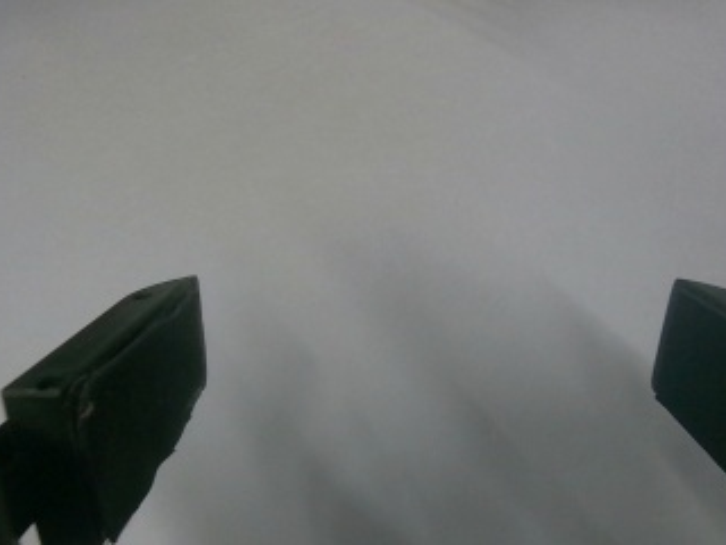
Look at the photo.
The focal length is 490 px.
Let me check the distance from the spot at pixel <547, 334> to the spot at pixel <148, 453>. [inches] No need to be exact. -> Around 4 in
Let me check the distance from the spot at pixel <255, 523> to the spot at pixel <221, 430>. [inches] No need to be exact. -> Around 1 in
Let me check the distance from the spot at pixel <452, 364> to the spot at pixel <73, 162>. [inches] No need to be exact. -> Around 6 in
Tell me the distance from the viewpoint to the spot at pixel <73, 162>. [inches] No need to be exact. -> Around 7 in
